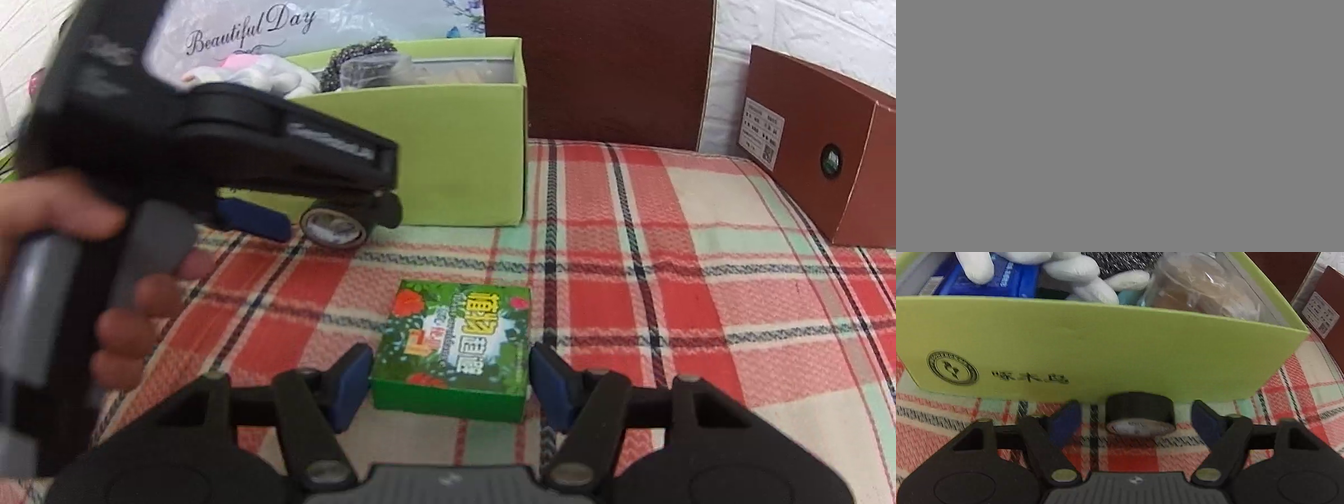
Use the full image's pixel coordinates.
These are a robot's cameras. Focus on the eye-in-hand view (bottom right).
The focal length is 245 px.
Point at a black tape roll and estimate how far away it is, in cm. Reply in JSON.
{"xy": [1139, 408], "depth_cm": 13.9}
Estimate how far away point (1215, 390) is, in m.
0.17
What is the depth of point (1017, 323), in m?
0.10
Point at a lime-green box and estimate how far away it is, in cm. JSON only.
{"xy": [1106, 353], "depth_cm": 12.2}
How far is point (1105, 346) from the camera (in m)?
0.12
